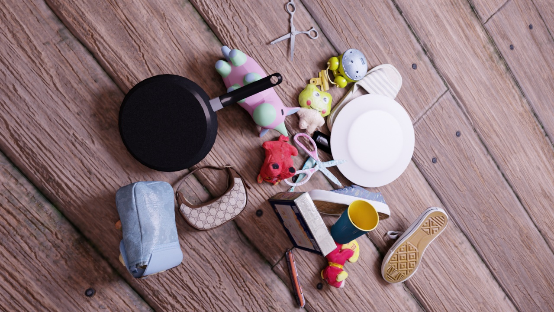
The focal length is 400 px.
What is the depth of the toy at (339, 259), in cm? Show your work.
Edges: (354, 240), (330, 285)
True size across the view ≈ 12.9 cm
Size in the image = √((354 − 330)² + (285 − 240)²) = 51 px
Distance = focal length × true size ÷ size in the image = 400 × 12.9 ÷ 51 = 101.2 cm
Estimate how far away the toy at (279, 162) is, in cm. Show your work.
Edges: (280, 135), (280, 181)
True size across the view ≈ 11.1 cm
Size in the image = 181 − 135 = 46 px
Distance = focal length × true size ÷ size in the image = 400 × 11.1 ÷ 46 = 96.5 cm
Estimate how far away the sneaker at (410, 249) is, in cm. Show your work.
Edges: (439, 207), (388, 282)
True size across the view ≈ 24.3 cm
Size in the image = √((439 − 388)² + (282 − 207)²) = 91 px
Distance = focal length × true size ÷ size in the image = 400 × 24.3 ÷ 91 = 106.8 cm
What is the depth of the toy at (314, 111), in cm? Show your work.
Edges: (311, 83), (311, 134)
True size across the view ≈ 12.8 cm
Size in the image = 134 − 83 = 51 px
Distance = focal length × true size ÷ size in the image = 400 × 12.8 ÷ 51 = 100.4 cm
